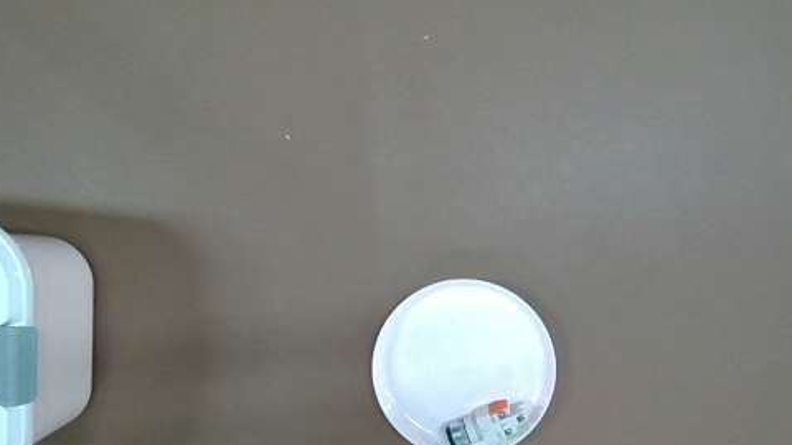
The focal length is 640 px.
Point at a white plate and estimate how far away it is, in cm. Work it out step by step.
Pixel: (461, 345)
Endpoints: (373, 369), (555, 369)
Apparent span = 555 − 373 = 182 px
Actual span ≈ 18.3 cm
Depth = focal length × actual span ÷ apparent span = 640 × 18.3 ÷ 182 = 64.4 cm
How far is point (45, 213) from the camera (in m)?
0.649
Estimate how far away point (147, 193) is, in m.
0.645
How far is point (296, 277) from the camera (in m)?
0.652
